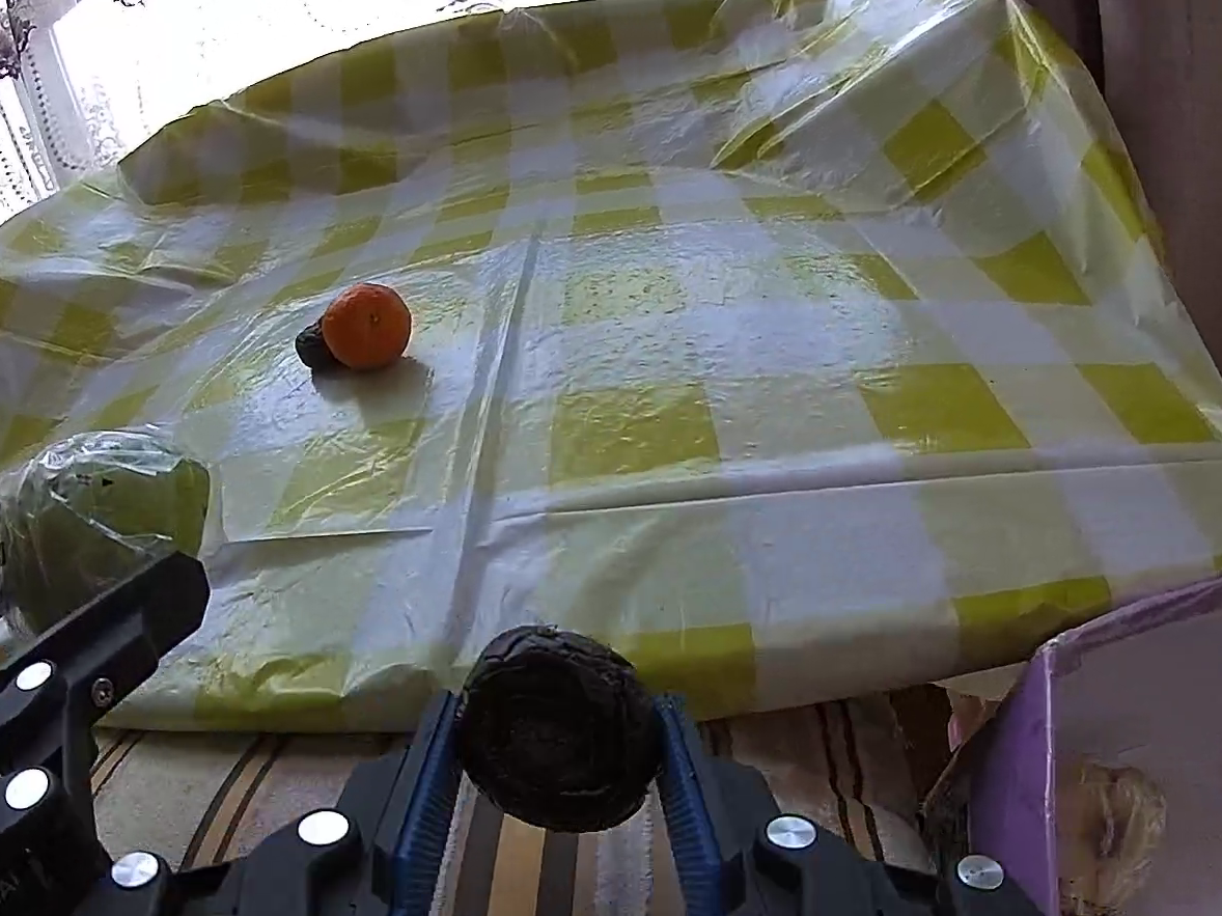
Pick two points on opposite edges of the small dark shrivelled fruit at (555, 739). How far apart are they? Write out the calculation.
Physical size ≈ 3.6 cm
Edges: (517, 816), (603, 644)
Size in pixels = sqrt((603 - 517)^2 + (816 - 644)^2) = 192 px
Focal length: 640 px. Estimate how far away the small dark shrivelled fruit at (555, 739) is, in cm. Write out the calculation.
Distance from the camera = focal length * physical size / size in pixels = 640 * 3.6 / 192 = 12.0 cm
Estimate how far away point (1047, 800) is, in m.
0.10
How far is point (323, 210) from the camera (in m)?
0.52
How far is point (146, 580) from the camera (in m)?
0.11
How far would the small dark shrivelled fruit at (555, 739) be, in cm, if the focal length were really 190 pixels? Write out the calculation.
Distance from the camera = focal length * physical size / size in pixels = 190 * 3.6 / 192 = 3.6 cm
